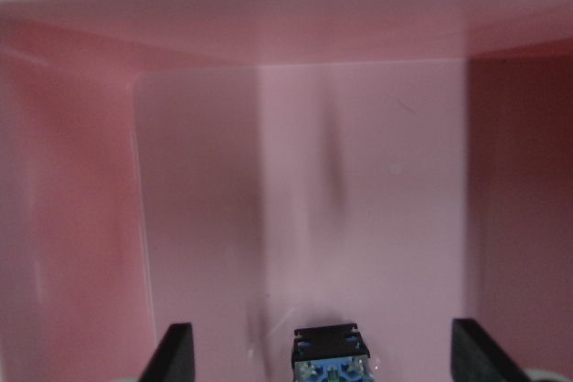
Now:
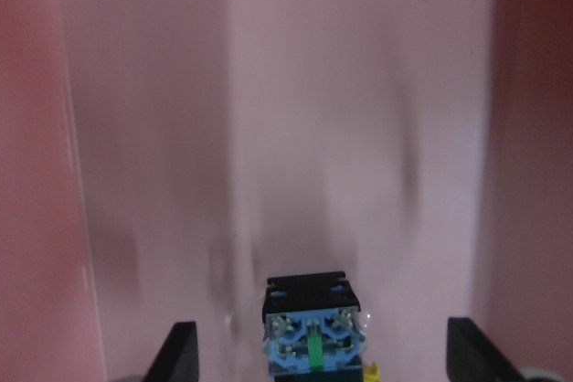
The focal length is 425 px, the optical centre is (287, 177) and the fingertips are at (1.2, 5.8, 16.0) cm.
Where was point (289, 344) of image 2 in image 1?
out of view
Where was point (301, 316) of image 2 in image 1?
[322, 363]
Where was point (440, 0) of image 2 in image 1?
[424, 112]
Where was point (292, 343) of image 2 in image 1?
out of view
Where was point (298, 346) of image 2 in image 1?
out of view
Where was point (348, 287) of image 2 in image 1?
[359, 338]
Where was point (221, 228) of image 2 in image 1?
[257, 288]
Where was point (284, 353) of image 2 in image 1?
out of view
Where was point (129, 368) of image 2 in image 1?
out of view
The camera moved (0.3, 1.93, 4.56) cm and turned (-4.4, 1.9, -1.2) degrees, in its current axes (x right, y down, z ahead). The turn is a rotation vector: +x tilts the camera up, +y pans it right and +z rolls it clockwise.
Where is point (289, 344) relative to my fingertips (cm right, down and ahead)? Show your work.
Same point in image 1: out of view, so can't triangulate
Estimated depth: about 14.9 cm
Right of the camera = (x - centre x) * depth / focal length = (289 - 287) * 14.9 / 425 = 0.1 cm
Down from the camera = (y - centre y) * depth / focal length = (344 - 177) * 14.9 / 425 = 5.9 cm
From the fingertips = (right, down, depth) - fingertips = (0.1, 5.9, 14.9) - (1.2, 5.8, 16.0) = (-1.1, 0.1, -1.1) cm
Would closing now pinch that exact spot? yes
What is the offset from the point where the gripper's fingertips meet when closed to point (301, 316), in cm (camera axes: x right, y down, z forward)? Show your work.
Same point in image 1: (322, 363)
Lens distortion: small
With the camera's turn undone = (322, 363) rotated by (4.4, -1.9, 1.2) degrees = (304, 325)
Disparity in y = 325 - 316 = 9 px, too small to triangulate
Estimated depth: about 14.7 cm
Right of the camera = (x - centre x) * depth / focal length = (301 - 287) * 14.7 / 425 = 0.5 cm
Down from the camera = (y - centre y) * depth / focal length = (316 - 177) * 14.7 / 425 = 4.8 cm
From the fingertips = (right, down, depth) - fingertips = (0.5, 4.8, 14.7) - (1.2, 5.8, 16.0) = (-0.7, -1.0, -1.3) cm
Would closing now pinch that exact spot? maybe
